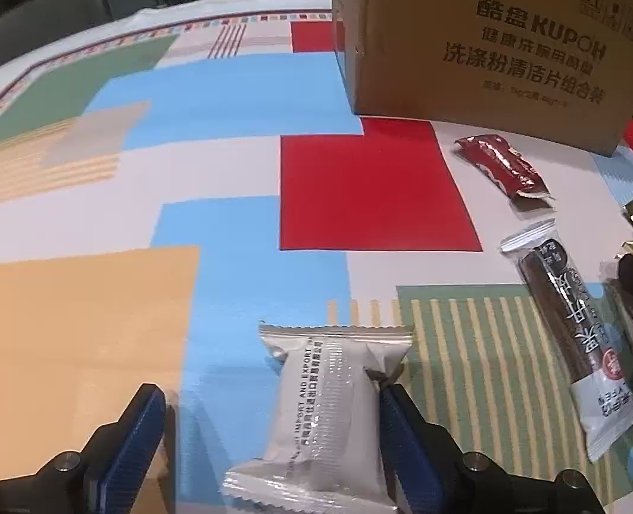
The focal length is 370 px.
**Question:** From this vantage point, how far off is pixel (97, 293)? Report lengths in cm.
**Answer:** 14.3 cm

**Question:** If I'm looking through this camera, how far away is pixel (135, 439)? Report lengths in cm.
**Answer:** 7.8 cm

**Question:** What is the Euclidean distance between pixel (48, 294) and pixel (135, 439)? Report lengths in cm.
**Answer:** 10.9 cm

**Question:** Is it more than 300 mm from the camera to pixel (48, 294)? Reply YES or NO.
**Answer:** NO

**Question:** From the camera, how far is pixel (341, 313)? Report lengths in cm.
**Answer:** 14.0 cm

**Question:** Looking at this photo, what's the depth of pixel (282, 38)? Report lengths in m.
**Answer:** 0.330 m

